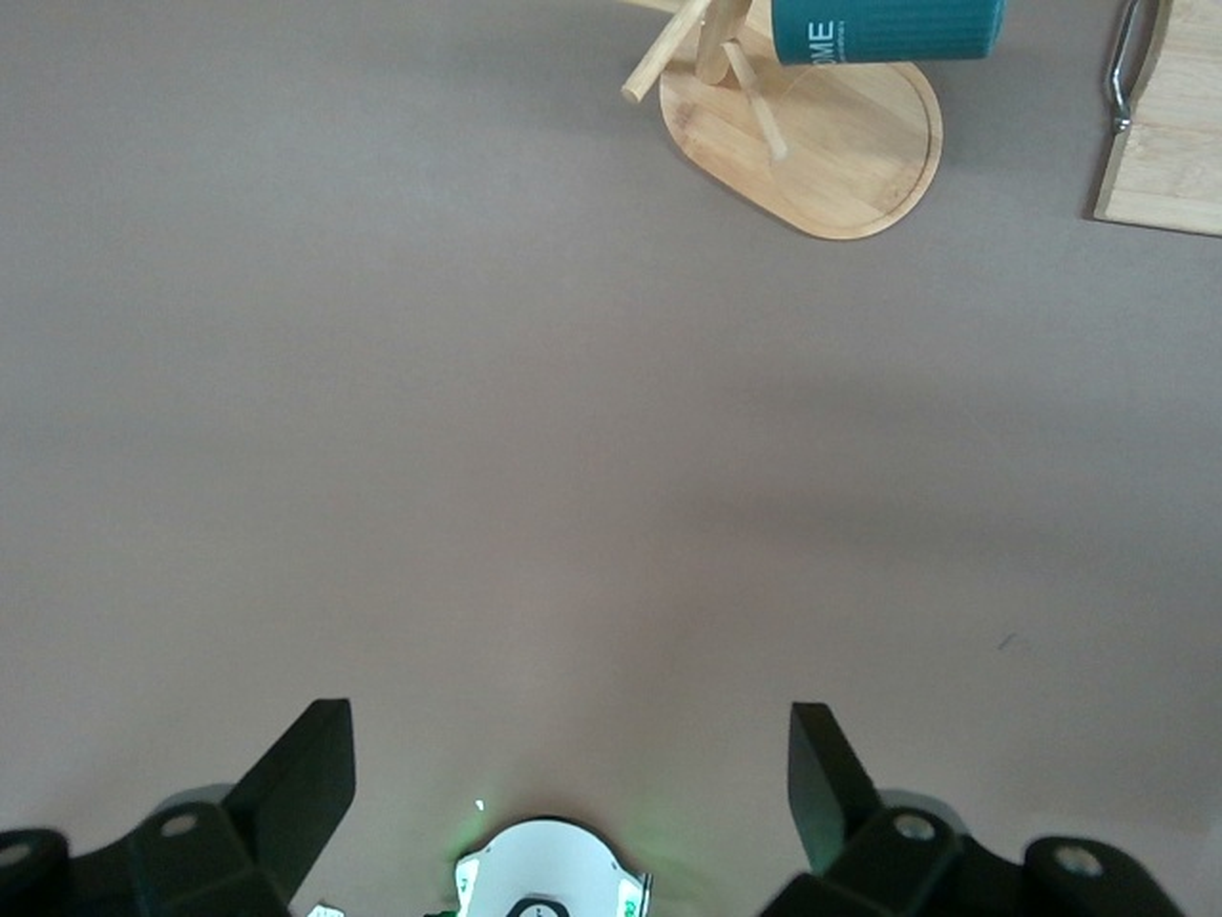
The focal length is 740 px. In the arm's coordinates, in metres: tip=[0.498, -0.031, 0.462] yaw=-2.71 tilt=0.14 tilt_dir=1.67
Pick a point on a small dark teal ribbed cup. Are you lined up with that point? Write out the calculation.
Small dark teal ribbed cup: pixel (812, 29)
Going straight down, the gripper lands at: (630, 415)
Offset right in the image ≈ 0.096 m
Offset up in the image ≈ 0.217 m
Image right, in the arm's axes = (cos(yaw), sin(yaw)) = (cos(-2.71), sin(-2.71)) = (-0.908, -0.418)
Image up, in the arm's axes = (-sin(yaw), cos(yaw)) = (0.418, -0.908)
Move = offset right × image right + offset up × image up = 0.096 × (-0.908, -0.418) + 0.217 × (0.418, -0.908) = (0.004, -0.237) m
Target = tip + move = (0.498, -0.031) + (0.004, -0.237) = (0.502, -0.268) m
Length of the move = √(0.004² + (-0.237)²) = 0.237 m
Lined up (within 0.02 m)? 0.237 ≥ 0.02, so no
